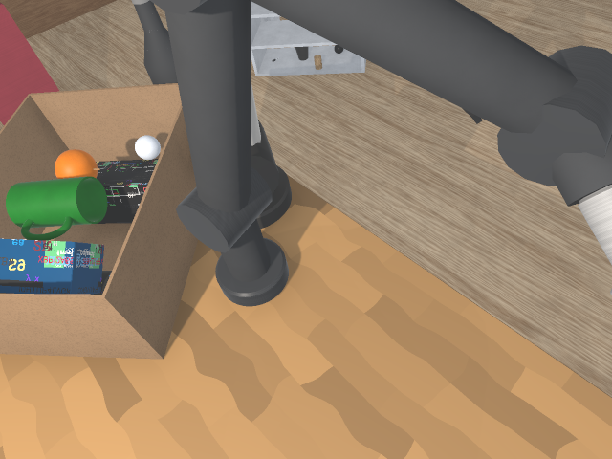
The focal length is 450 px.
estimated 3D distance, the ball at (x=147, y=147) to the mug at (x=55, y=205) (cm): 19
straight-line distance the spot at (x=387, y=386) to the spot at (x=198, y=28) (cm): 45
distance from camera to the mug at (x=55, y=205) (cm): 62
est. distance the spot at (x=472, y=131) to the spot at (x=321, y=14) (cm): 203
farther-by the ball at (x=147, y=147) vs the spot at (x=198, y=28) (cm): 46
